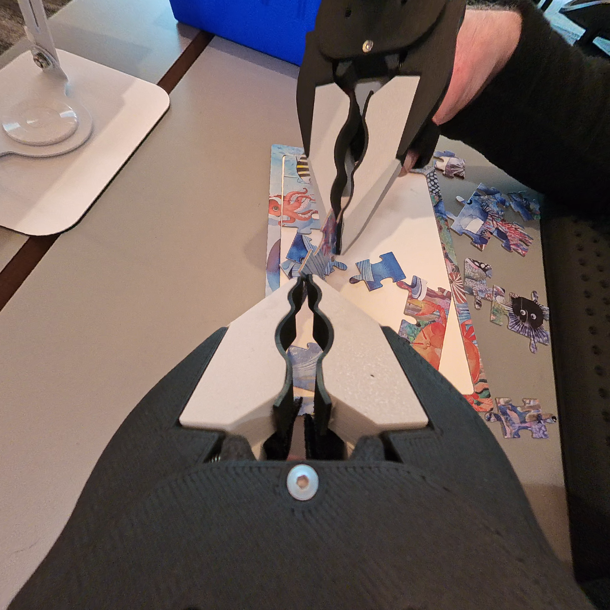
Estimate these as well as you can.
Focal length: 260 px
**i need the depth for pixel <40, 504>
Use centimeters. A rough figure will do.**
I'd say 17 cm.

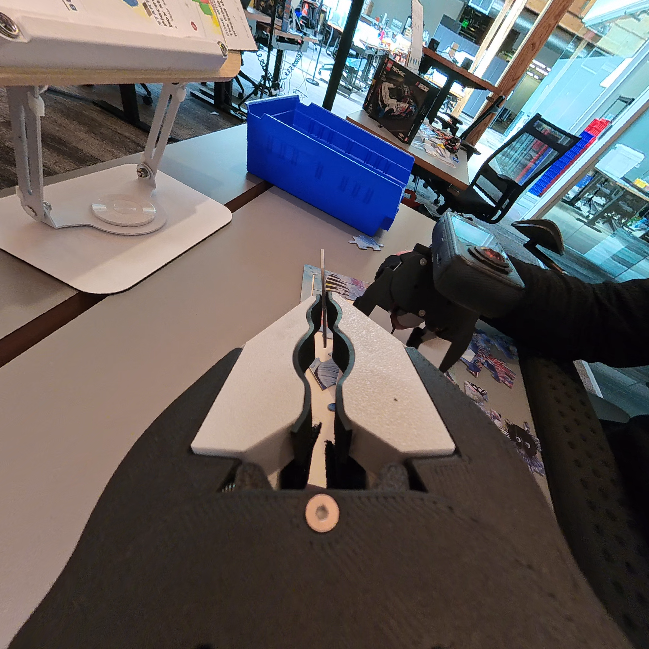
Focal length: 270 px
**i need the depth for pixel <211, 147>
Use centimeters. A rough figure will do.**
I'd say 51 cm.

